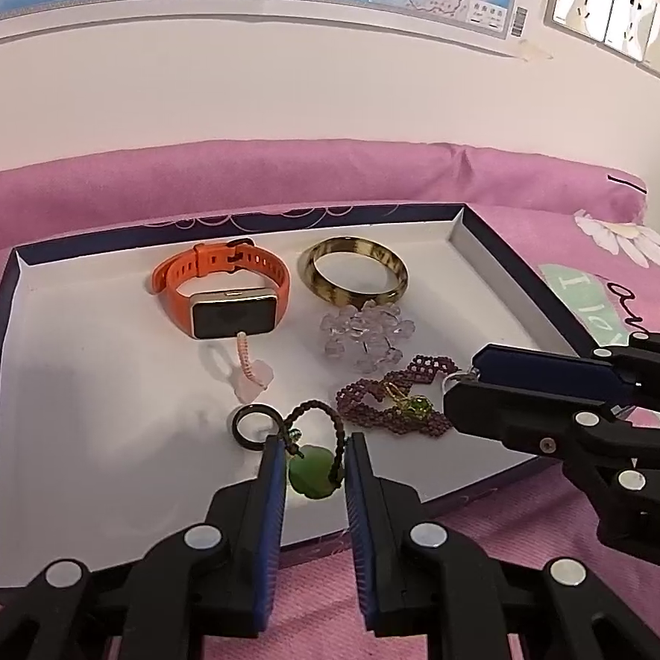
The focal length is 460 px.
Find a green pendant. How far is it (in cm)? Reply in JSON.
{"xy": [309, 469], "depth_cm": 12.0}
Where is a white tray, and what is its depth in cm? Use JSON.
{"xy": [106, 409], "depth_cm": 18.6}
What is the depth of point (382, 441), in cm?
19.7
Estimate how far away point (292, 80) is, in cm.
29.5
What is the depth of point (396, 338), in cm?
23.6
